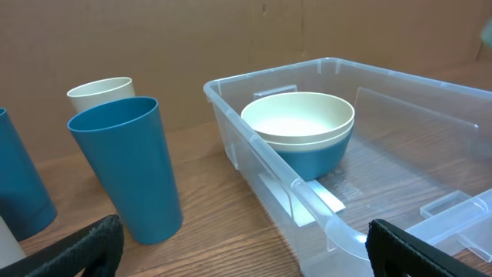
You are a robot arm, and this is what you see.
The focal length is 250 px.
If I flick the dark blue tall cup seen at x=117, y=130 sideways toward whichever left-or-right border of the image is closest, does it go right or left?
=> left
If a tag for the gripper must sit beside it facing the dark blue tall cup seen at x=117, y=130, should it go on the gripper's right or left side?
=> left
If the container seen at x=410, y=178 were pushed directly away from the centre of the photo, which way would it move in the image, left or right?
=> right
